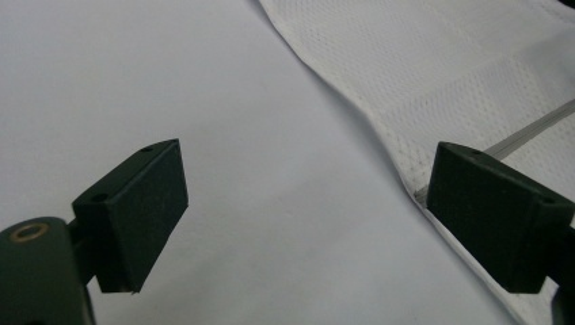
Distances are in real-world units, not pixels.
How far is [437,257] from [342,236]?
0.058 meters

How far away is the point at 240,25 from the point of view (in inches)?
9.90

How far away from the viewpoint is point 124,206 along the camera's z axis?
6.9 centimetres

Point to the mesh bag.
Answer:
[448, 75]

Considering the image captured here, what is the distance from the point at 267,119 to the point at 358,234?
0.313ft

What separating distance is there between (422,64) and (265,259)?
22.7 cm

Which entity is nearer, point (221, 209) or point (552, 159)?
point (221, 209)

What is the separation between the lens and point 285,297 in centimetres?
14.5

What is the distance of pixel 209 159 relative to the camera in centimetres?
17.8

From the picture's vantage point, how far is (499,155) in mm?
225

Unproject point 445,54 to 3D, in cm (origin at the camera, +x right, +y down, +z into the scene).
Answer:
(15.3, -10.5, 28.3)

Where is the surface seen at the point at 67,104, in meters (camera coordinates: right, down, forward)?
(-0.135, -0.035, 0.178)

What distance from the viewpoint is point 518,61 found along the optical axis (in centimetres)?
29.7

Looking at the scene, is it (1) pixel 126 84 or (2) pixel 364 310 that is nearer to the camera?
(2) pixel 364 310

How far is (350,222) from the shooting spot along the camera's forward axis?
0.173 m

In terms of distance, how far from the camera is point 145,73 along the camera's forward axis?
203mm

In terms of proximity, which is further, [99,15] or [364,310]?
[99,15]

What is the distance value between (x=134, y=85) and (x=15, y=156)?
0.249 ft
